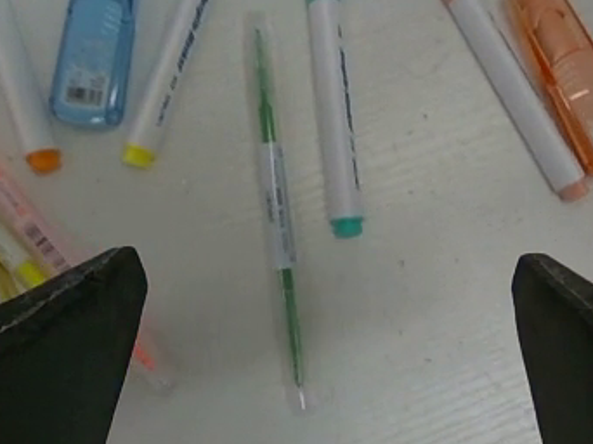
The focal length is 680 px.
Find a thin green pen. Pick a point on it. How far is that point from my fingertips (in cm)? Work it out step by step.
Where the fingertips would meet: at (324, 267), depth ≈ 14.9 cm
Thin green pen: at (271, 158), depth ≈ 26.0 cm
Forward = object depth - fingertip depth = 26.0 - 14.9 = 11.1 cm
Right of the fingertips ≈ -2.4 cm
Down from the fingertips ≈ -2.9 cm
Straight-line distance = √(forward² + right² + down²) = √(11.1² + (-2.4)² + (-2.9)²) = 11.7 cm
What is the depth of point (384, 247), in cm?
26.7
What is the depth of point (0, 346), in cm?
9.3
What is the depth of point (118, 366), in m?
0.139
